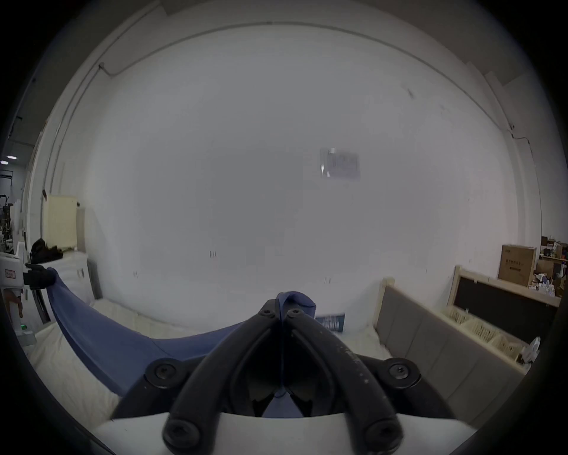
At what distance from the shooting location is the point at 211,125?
2.459 ft

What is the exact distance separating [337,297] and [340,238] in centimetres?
31.0

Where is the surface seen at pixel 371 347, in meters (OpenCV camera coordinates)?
(0.425, 0.577, 0.610)

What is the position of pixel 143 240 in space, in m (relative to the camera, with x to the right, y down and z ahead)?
(-0.828, 0.076, 0.759)

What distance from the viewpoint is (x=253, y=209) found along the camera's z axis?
79.7 cm

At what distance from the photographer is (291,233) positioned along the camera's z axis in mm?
800

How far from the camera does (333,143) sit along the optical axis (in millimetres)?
776

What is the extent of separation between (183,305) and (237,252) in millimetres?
453

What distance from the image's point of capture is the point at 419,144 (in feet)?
2.44

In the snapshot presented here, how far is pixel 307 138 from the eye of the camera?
778 mm

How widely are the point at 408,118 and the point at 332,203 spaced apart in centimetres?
82.4

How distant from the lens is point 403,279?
786 millimetres

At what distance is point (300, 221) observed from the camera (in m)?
0.80

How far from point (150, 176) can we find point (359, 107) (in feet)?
4.25

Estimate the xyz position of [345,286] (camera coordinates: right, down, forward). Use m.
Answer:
(0.316, 0.302, 0.803)

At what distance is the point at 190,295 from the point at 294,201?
736 millimetres

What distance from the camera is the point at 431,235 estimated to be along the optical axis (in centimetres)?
76.6

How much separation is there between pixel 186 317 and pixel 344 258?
3.038 feet
